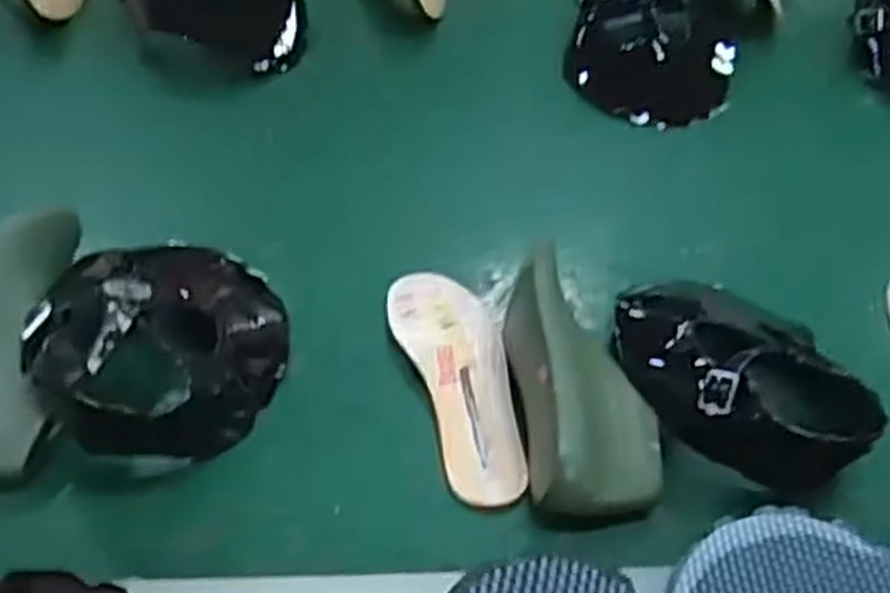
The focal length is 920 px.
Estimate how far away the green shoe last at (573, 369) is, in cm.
54.9
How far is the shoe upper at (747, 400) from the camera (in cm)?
54.9
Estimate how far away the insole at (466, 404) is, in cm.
58.4
